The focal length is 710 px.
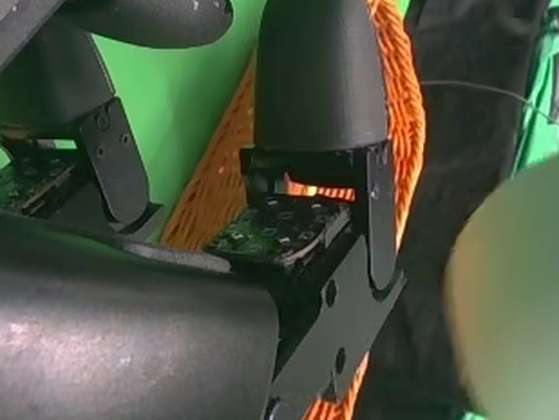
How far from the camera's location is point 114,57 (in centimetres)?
33.5

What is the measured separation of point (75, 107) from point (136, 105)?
0.184 meters

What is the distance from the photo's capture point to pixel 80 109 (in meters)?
0.176

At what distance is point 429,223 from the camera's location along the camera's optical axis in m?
1.020

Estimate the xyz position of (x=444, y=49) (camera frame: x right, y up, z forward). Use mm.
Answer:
(272, 266, 1139)

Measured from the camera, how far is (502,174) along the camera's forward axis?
1.019 meters

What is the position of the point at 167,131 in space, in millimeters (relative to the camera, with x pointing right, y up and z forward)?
(-61, 44, 383)

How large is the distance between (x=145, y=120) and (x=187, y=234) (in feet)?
0.221

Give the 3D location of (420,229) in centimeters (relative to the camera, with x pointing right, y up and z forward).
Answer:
(20.3, -2.5, 102.0)

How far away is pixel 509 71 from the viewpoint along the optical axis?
3.559ft

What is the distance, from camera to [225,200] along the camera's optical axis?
38.4 cm

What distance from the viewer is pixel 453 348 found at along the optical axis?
93.7cm

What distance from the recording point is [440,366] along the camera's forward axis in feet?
3.063

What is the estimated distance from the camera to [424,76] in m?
1.130
